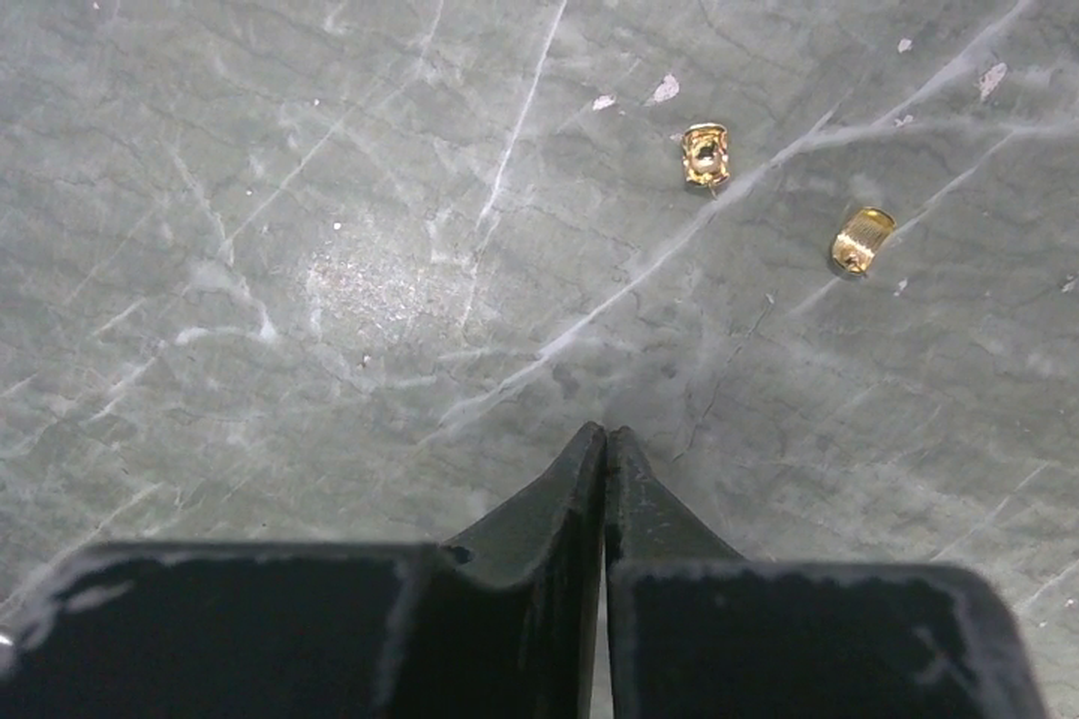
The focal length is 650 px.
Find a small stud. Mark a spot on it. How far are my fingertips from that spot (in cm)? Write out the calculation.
Where the fingertips would meet: pixel (607, 439), depth ≈ 14.9 cm
Small stud: pixel (866, 231), depth ≈ 13.9 cm
Ahead = object depth - fingertip depth = 13.9 - 14.9 = -1.0 cm
Right of the fingertips ≈ 5.6 cm
Down from the fingertips ≈ -4.6 cm
Straight-line distance = √(ahead² + right² + down²) = √((-1.0)² + 5.6² + (-4.6)²) = 7.3 cm
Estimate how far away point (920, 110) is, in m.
0.135
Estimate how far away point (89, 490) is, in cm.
16.4
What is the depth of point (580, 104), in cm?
13.5
